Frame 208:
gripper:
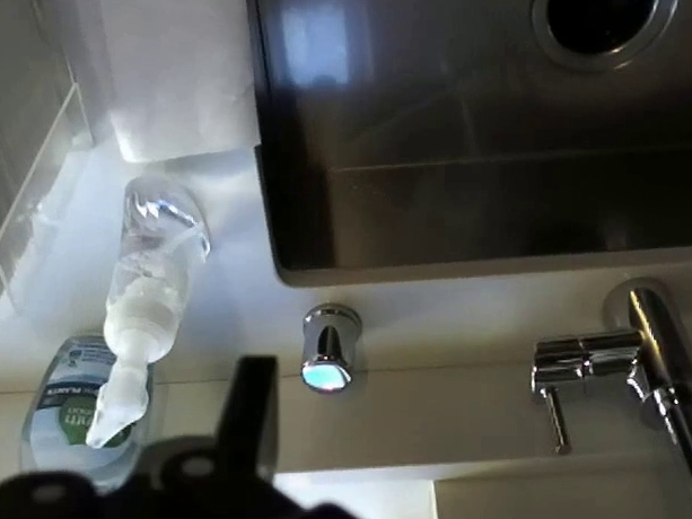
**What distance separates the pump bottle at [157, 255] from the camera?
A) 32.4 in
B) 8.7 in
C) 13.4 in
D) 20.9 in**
D

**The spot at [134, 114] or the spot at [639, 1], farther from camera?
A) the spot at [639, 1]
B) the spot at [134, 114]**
A

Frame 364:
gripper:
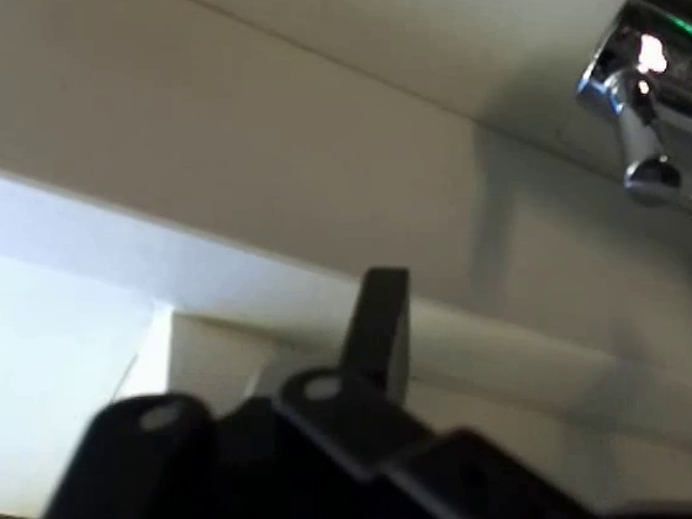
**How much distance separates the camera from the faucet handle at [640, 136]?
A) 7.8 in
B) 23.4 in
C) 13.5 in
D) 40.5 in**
A

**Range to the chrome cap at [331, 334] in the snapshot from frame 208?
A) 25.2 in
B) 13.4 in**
A

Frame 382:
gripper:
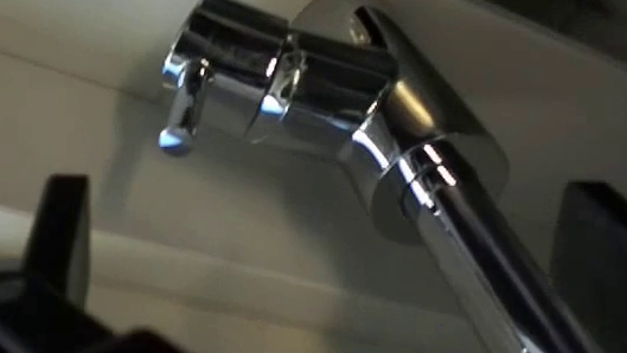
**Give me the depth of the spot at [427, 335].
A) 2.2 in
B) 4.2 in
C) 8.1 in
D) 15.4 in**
D

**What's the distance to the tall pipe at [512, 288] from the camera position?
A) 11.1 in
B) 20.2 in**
A

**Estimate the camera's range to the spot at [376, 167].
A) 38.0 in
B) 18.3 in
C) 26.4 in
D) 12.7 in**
D

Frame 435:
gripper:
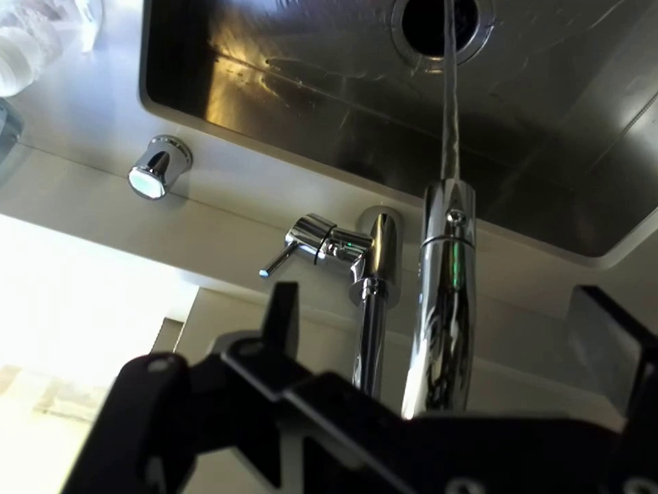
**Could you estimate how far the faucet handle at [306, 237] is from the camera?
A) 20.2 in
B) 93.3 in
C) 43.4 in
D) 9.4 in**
A

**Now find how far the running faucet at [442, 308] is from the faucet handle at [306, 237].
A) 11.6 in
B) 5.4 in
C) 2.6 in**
A

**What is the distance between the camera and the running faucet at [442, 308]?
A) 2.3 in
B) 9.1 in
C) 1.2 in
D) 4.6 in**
B

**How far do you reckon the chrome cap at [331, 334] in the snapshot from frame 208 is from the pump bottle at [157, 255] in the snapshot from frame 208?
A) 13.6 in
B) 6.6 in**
B

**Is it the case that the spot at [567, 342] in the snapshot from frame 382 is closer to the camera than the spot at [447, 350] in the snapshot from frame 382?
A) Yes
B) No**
A

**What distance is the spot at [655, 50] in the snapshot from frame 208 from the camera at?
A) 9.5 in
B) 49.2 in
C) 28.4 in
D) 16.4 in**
C

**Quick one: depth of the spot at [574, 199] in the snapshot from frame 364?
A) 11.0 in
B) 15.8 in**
A

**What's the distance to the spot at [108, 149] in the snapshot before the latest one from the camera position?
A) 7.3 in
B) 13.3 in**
B

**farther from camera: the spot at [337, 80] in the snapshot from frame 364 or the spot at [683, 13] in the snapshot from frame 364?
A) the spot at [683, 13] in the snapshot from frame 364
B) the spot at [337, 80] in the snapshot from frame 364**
B

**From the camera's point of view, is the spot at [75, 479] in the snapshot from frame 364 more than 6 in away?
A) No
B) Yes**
A

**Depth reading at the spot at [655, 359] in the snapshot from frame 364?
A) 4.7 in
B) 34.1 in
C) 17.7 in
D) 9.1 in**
D

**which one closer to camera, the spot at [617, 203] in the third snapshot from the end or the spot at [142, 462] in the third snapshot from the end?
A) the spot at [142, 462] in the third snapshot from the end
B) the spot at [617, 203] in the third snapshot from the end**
A

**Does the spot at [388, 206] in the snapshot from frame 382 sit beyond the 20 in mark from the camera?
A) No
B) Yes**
A

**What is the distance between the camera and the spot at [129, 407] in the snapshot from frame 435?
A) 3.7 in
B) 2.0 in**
A

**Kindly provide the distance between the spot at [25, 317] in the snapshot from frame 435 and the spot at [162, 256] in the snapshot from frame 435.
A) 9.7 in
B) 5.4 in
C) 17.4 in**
A

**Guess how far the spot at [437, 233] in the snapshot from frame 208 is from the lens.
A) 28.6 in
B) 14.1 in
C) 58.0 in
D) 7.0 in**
A

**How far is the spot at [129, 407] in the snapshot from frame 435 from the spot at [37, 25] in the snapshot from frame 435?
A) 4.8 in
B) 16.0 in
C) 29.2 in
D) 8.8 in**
B

